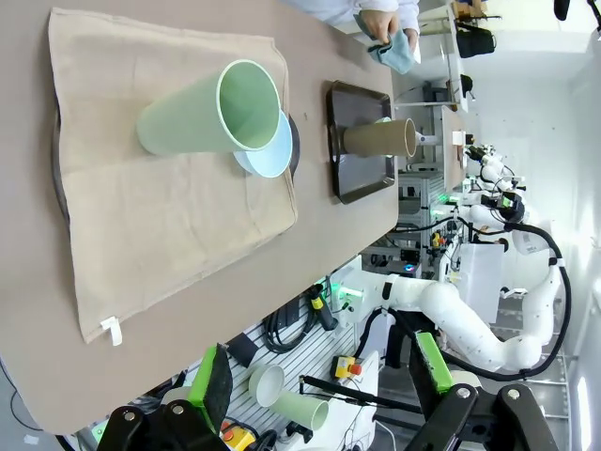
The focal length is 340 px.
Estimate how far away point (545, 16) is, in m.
2.81
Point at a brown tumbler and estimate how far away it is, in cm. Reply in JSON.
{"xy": [392, 136], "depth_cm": 71.0}
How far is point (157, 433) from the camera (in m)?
0.08
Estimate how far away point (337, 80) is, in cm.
76.7
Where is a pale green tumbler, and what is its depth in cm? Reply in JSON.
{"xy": [307, 411], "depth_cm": 77.7}
